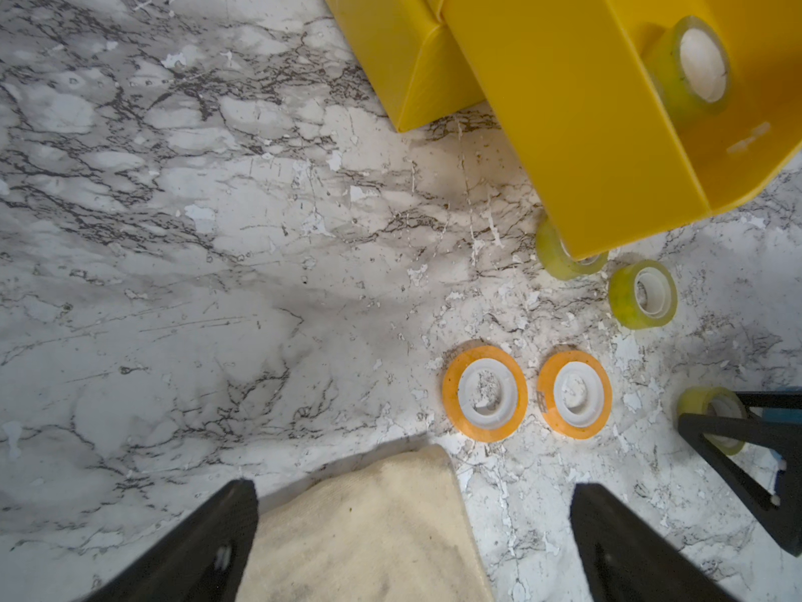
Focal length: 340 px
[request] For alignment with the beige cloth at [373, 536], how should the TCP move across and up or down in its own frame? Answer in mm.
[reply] Left: 21 mm / down: 92 mm
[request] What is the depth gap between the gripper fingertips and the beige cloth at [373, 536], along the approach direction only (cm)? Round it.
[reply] 5 cm
